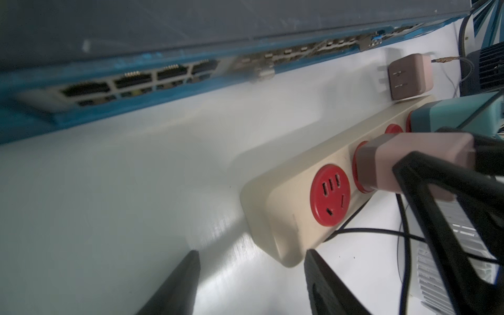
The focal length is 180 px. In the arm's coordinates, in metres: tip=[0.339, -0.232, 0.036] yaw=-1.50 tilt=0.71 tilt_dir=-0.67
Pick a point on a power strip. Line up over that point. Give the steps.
Power strip: at (275, 207)
Where the gripper would land: (236, 242)
Offset right in the image ≈ 0.009 m
Offset up in the image ≈ 0.024 m
Image right, in the arm's axes = (cos(yaw), sin(yaw)) = (cos(-1.50), sin(-1.50)) = (0.071, -0.997)
Image up, in the arm's axes = (-sin(yaw), cos(yaw)) = (0.997, 0.071)
Move = offset right × image right + offset up × image up = 0.009 × (0.071, -0.997) + 0.024 × (0.997, 0.071) = (0.025, -0.007) m
Target = tip + move = (0.339, -0.232) + (0.025, -0.007) = (0.364, -0.239) m
Distance to move = √(0.025² + (-0.007)²) = 0.026 m
Lined up before moving (within 0.02 m)? 0.026 ≥ 0.02, so no
